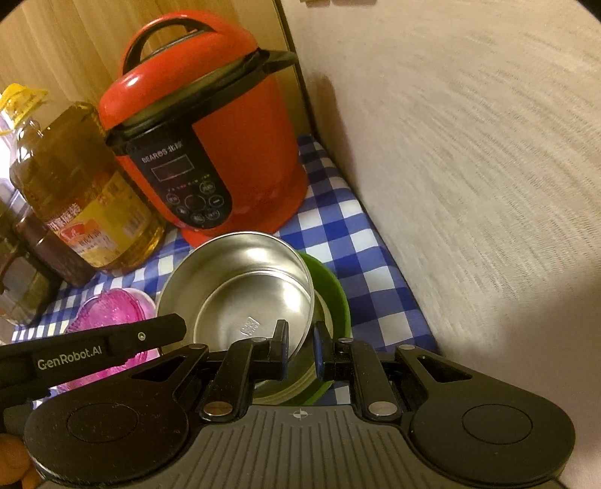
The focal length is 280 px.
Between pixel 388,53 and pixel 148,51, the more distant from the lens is pixel 148,51.
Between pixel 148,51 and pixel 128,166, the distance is 7 inches.
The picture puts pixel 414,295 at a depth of 11 inches.
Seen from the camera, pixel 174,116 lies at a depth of 8 inches.
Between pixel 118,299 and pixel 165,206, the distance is 6 inches.
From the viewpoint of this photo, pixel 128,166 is 10 inches away.
